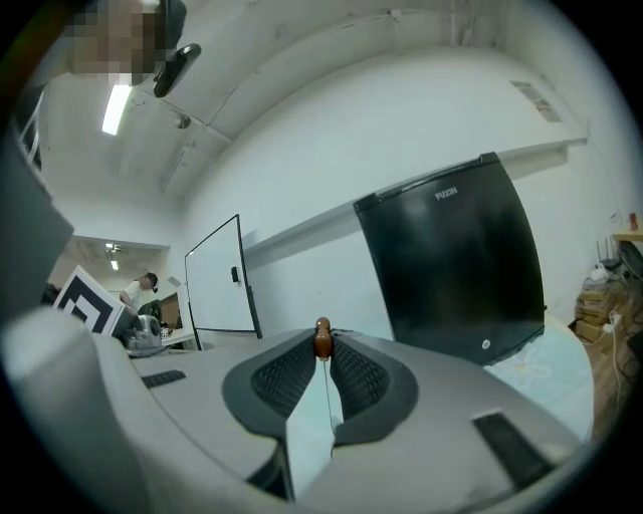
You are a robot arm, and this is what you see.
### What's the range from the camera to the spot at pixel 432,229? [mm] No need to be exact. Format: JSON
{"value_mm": 273}

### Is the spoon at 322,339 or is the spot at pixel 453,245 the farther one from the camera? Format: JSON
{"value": "spot at pixel 453,245"}

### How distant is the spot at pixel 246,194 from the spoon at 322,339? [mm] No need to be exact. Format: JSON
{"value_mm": 1515}

